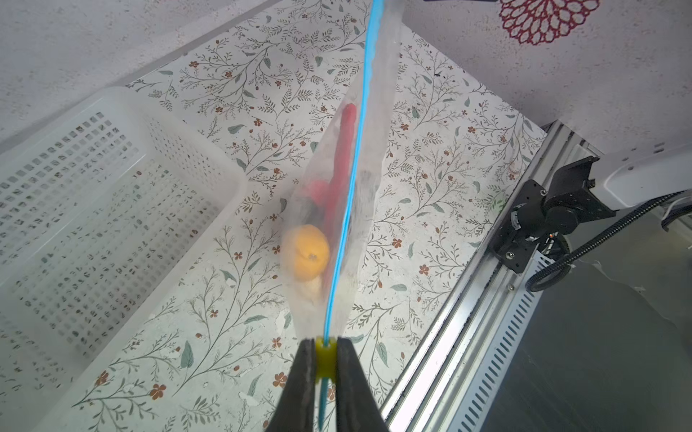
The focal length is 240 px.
From the camera's viewpoint, the closer of the yellow slider located at (324, 361) and the point at (605, 180) is the yellow slider located at (324, 361).
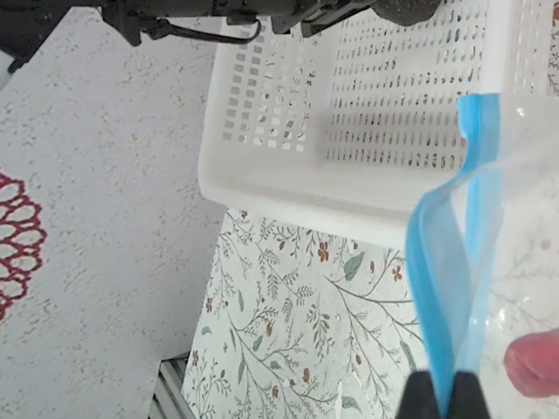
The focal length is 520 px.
From the camera's viewpoint, the closer of the point at (227, 182) and the point at (117, 110) is the point at (227, 182).
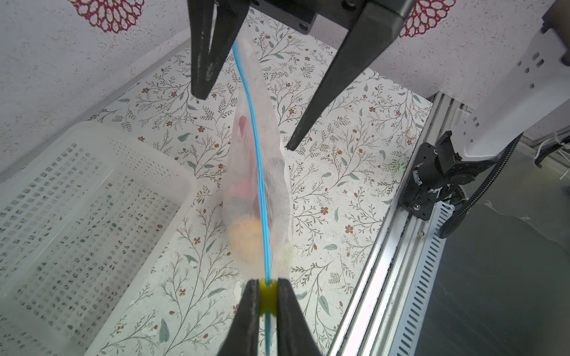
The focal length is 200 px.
From the camera's viewpoint, the closer of the point at (495, 327) and the point at (410, 47) is the point at (495, 327).
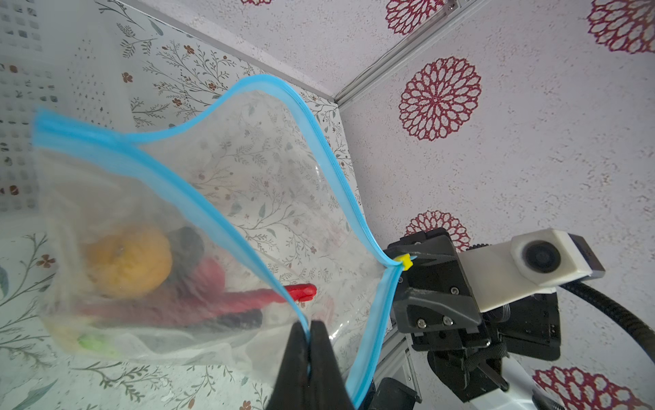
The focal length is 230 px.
From the camera's viewpoint, the closer of the point at (452, 249) and the point at (534, 64) is the point at (452, 249).
